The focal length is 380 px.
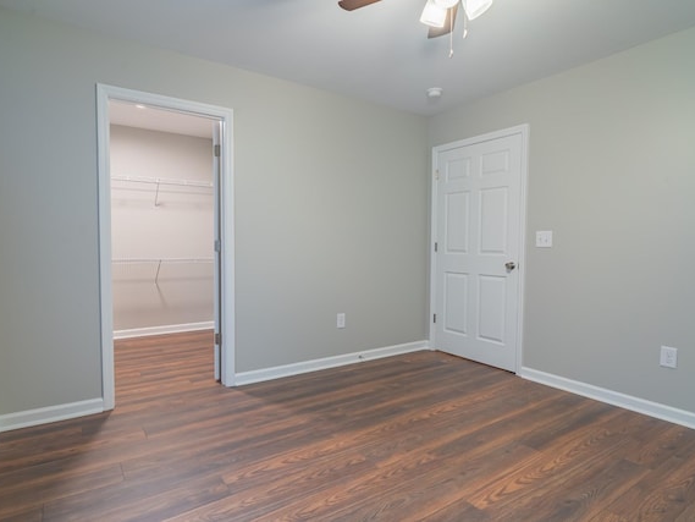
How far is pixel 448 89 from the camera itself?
3188 millimetres

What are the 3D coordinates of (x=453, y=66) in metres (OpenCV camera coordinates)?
(0.76, -1.40, 2.77)

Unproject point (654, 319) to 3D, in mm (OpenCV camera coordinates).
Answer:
(1934, 370, 2470)

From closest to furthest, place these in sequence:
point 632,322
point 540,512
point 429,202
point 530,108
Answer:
1. point 540,512
2. point 632,322
3. point 530,108
4. point 429,202

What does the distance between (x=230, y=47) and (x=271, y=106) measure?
55cm

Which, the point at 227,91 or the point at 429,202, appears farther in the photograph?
the point at 429,202

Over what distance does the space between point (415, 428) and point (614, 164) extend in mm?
2178

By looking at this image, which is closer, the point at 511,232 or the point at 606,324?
the point at 606,324

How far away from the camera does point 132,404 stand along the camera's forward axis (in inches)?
98.5

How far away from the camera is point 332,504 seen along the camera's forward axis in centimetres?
155

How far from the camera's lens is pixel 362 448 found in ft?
6.56

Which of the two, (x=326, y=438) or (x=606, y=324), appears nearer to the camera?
(x=326, y=438)

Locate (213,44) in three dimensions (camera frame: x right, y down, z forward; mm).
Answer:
(-875, -1406, 2450)

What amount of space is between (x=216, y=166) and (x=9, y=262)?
1.41 meters

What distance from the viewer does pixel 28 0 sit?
6.50 ft

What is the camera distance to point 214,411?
242cm

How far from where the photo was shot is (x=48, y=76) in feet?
7.13

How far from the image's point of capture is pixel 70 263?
89.1 inches

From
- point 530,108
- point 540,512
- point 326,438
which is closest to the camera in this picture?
point 540,512

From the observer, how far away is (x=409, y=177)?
150 inches

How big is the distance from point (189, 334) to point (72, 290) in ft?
7.73

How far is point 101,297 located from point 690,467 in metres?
3.32

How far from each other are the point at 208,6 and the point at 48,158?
1.27 meters
